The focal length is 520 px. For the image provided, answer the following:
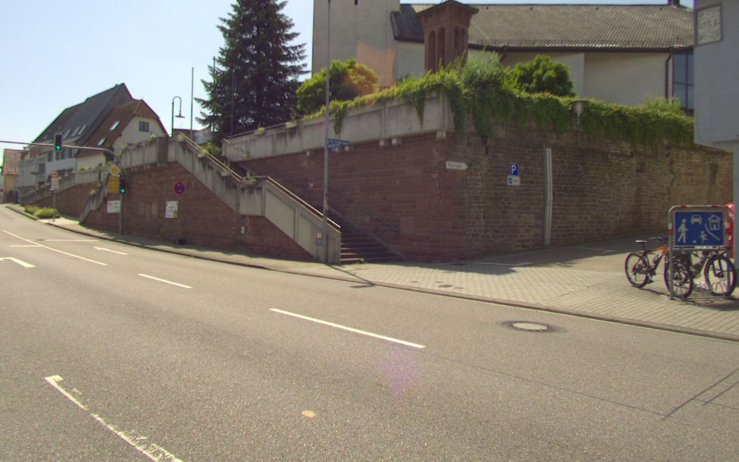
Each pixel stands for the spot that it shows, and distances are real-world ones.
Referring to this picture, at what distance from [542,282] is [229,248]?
44.4 ft

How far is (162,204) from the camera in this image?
2743 cm

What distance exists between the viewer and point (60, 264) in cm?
1497

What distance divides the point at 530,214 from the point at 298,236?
801 centimetres

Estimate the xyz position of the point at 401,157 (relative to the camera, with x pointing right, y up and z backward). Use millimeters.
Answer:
(1068, 2427, -17603)

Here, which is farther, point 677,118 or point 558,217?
point 677,118

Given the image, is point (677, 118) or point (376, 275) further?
point (677, 118)

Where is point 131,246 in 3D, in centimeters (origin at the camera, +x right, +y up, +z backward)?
(-1183, -75, -2505)

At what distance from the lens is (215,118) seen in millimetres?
34196

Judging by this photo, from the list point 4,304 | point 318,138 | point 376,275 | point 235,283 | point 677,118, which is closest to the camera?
point 4,304

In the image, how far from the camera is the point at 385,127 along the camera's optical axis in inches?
695

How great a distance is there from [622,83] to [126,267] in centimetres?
3069

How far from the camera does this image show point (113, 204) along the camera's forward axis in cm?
3431

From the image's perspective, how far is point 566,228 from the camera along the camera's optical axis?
1951 centimetres

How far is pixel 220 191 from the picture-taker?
2167cm

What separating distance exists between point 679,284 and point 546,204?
9.64 metres

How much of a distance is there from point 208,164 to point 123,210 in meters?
12.0

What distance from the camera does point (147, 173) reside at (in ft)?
96.1

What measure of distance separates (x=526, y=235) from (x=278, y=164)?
442 inches

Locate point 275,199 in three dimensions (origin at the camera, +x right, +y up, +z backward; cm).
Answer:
(-338, 109, -1835)

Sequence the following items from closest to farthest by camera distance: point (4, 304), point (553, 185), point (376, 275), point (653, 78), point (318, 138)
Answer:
1. point (4, 304)
2. point (376, 275)
3. point (553, 185)
4. point (318, 138)
5. point (653, 78)

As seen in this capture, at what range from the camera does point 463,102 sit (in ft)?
52.5

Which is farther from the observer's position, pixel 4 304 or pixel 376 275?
pixel 376 275
